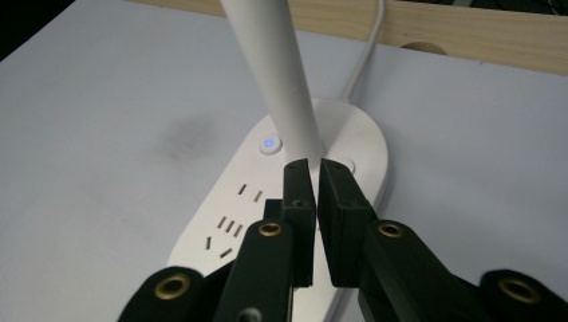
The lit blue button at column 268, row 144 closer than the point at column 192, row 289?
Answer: No.
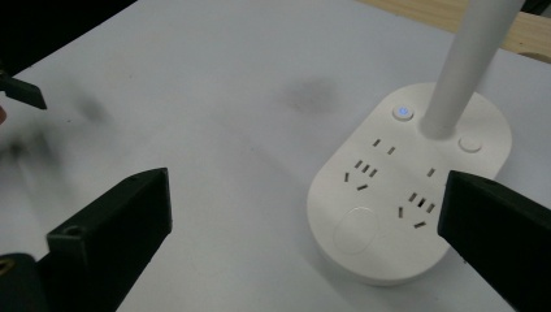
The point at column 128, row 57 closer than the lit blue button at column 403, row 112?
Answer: No.
